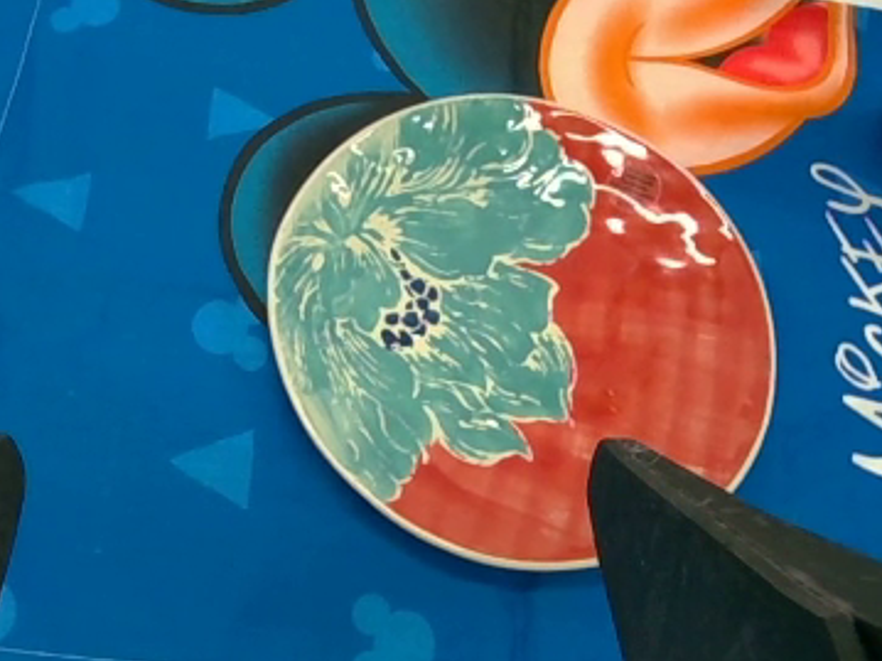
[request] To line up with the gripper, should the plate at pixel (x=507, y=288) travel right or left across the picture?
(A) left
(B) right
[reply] (A) left
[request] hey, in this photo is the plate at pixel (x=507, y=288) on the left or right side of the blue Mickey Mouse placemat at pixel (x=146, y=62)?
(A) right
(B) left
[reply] (A) right
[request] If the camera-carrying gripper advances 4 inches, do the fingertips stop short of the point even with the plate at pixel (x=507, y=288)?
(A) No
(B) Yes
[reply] (B) Yes
